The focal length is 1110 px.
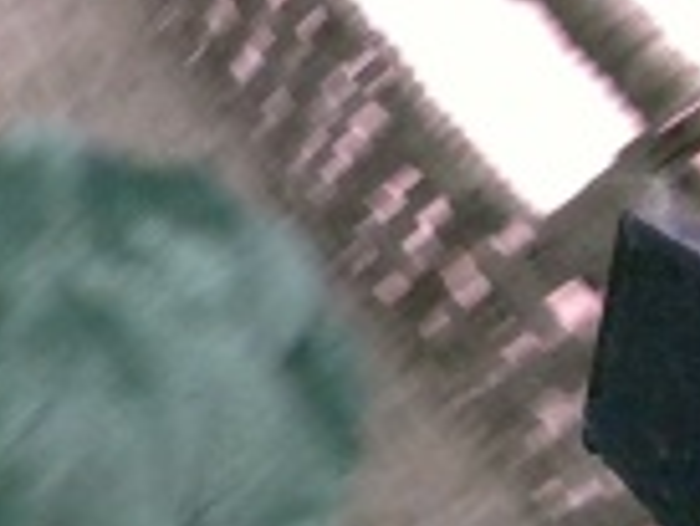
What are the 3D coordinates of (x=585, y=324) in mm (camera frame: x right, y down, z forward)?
(38, 10, 207)

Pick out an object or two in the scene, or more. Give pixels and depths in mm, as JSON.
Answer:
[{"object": "green cloth", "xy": [7, 457], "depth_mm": 152}]

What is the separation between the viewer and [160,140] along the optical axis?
26.0 centimetres

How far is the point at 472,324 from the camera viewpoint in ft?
0.762

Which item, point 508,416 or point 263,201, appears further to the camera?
point 263,201

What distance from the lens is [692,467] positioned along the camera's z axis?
97mm

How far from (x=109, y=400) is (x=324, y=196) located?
0.100 metres

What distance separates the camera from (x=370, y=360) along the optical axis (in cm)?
25.4

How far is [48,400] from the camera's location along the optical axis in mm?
157

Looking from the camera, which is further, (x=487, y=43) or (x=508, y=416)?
(x=487, y=43)

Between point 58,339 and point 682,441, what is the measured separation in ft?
0.305

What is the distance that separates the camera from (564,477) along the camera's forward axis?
9.27 inches

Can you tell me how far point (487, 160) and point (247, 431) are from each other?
0.228 ft

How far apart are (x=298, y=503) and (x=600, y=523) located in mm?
77

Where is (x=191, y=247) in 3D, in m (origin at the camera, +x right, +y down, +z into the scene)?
(-0.026, -0.002, 0.179)

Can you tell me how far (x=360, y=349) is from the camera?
254 mm

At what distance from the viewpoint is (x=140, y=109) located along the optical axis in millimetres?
261
